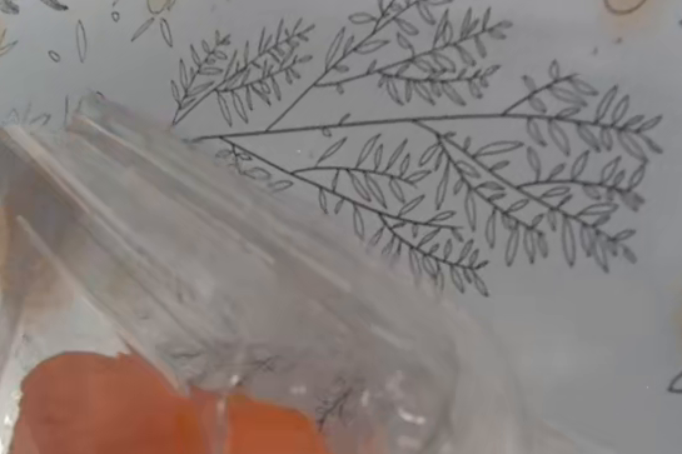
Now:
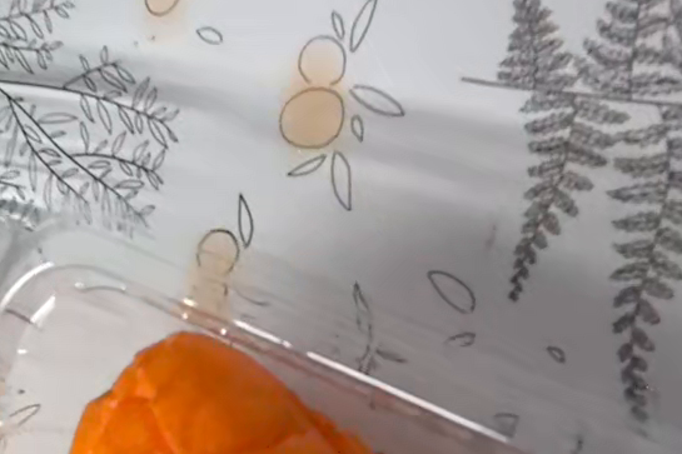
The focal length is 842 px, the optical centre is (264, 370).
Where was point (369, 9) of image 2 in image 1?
out of view
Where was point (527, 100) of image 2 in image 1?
out of view
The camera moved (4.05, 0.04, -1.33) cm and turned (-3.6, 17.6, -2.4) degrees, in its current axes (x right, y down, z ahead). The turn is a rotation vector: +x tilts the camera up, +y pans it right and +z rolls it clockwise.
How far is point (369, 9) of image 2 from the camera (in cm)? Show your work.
Match in image 1: out of view, so can't triangulate
Depth ≈ 15.4 cm
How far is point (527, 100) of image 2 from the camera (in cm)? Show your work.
Match in image 1: out of view, so can't triangulate
Depth ≈ 14.2 cm
